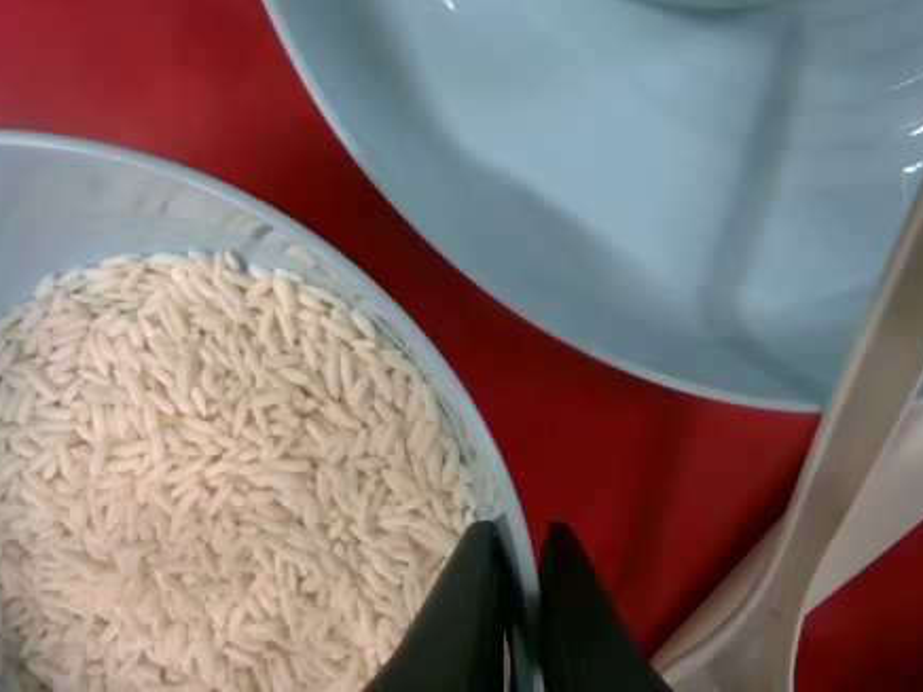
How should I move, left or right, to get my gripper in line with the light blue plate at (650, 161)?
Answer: right
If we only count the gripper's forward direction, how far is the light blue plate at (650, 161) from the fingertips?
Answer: around 0.041 m
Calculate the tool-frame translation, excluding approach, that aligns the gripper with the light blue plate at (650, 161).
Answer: 0.021 m to the right; 0.045 m up
